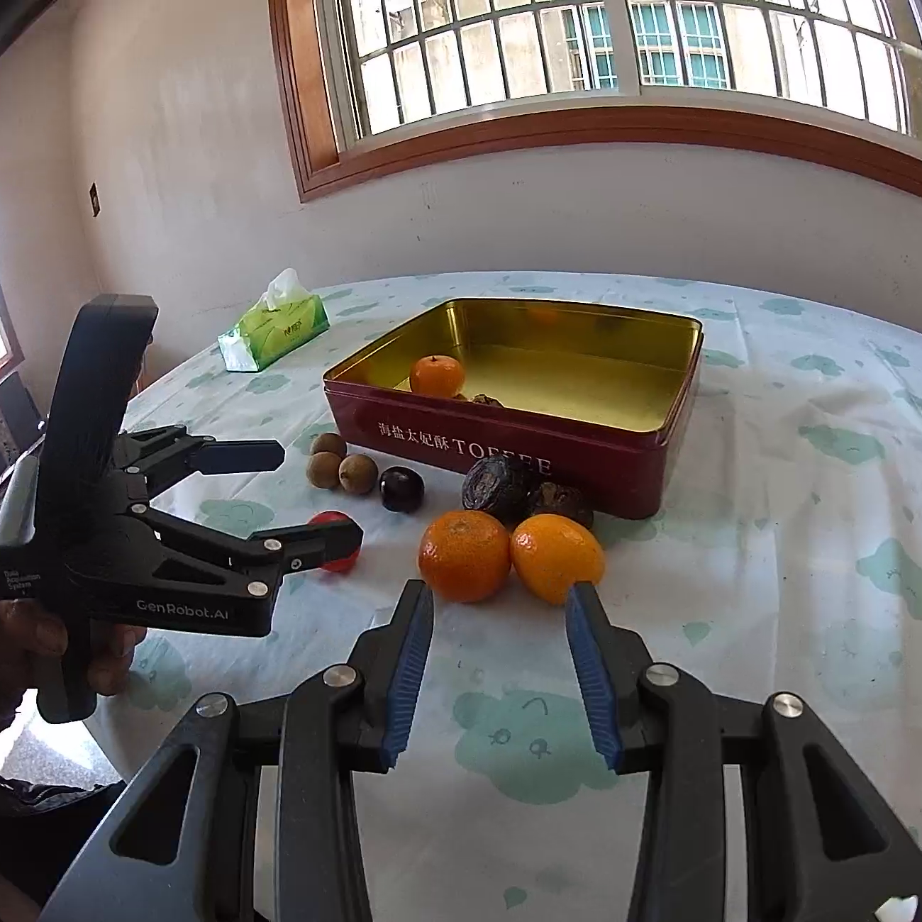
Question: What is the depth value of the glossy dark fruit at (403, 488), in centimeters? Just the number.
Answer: 23.6

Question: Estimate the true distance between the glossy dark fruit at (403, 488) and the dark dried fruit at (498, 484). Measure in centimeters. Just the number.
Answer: 5.8

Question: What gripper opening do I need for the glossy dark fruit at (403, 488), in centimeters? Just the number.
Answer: 2.5

